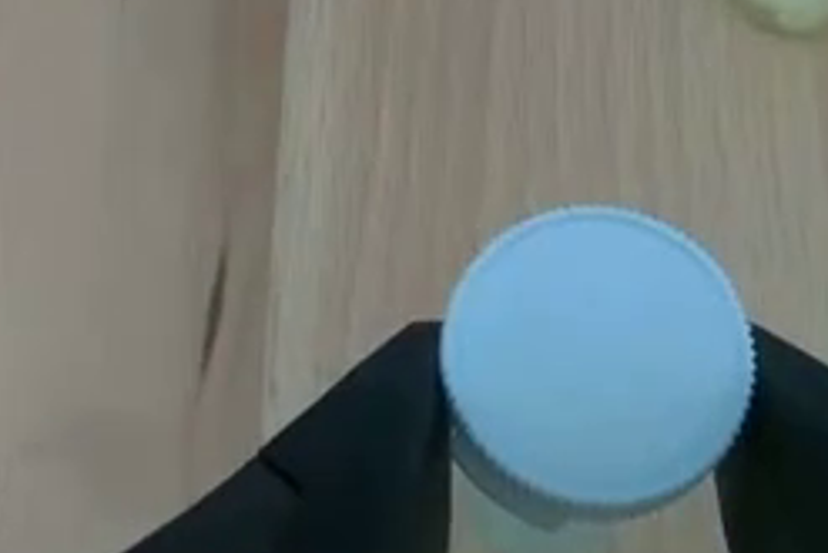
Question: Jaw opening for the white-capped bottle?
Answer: 26 millimetres

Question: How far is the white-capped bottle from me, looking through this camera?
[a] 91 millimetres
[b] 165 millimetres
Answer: a

